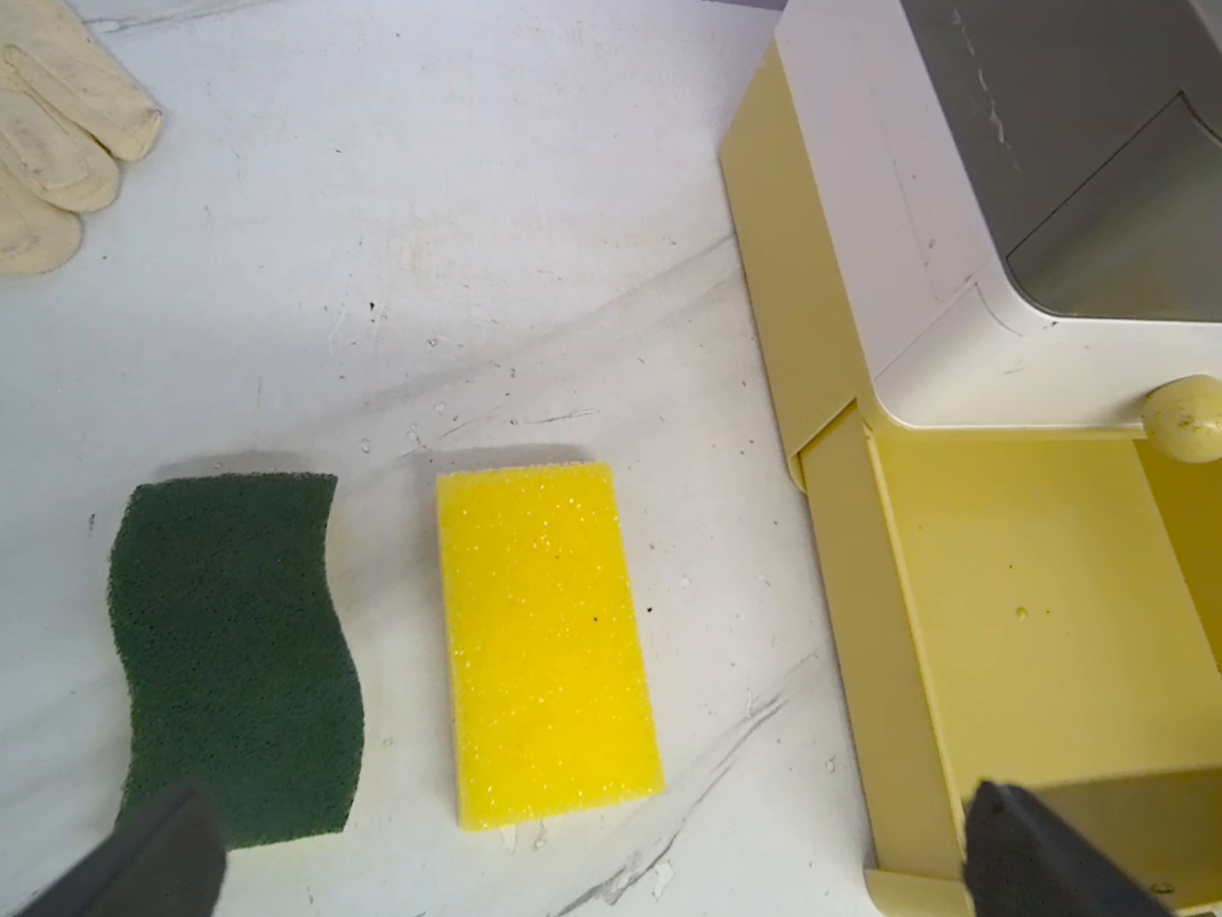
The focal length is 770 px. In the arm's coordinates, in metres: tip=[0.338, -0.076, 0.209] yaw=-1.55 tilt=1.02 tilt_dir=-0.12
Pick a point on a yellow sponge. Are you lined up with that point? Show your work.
Yellow sponge: pixel (555, 738)
Spot straight below the gripper: (474, 859)
Offset right in the picture: about 0.024 m
Offset up in the picture: about 0.033 m
Picture right, in the arm's axes = (cos(yaw), sin(yaw)) = (cos(-1.55), sin(-1.55)) = (0.021, -1.000)
Picture up, in the arm's axes = (-sin(yaw), cos(yaw)) = (1.000, 0.021)
Move = offset right * picture right + offset up * picture up = 0.024 * (0.021, -1.000) + 0.033 * (1.000, 0.021) = (0.034, -0.023) m
New position = tip + move = (0.338, -0.076) + (0.034, -0.023) = (0.372, -0.099) m
Length of the move = sqrt(0.034^2 + (-0.023)^2) = 0.041 m
Lined up (within 0.02 m)? 0.041 >= 0.02, so no
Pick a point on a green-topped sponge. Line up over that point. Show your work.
Green-topped sponge: pixel (243, 681)
Spot straight below the gripper: (474, 859)
Offset right in the picture: about -0.078 m
Offset up in the picture: about 0.046 m
Picture right, in the arm's axes = (cos(yaw), sin(yaw)) = (cos(-1.55), sin(-1.55)) = (0.021, -1.000)
Picture up, in the arm's axes = (-sin(yaw), cos(yaw)) = (1.000, 0.021)
Move = offset right * picture right + offset up * picture up = -0.078 * (0.021, -1.000) + 0.046 * (1.000, 0.021) = (0.044, 0.079) m
New position = tip + move = (0.338, -0.076) + (0.044, 0.079) = (0.382, 0.003) m
Length of the move = sqrt(0.044^2 + 0.079^2) = 0.090 m
Lined up already (within 0.02 m)? 0.090 >= 0.02, so no
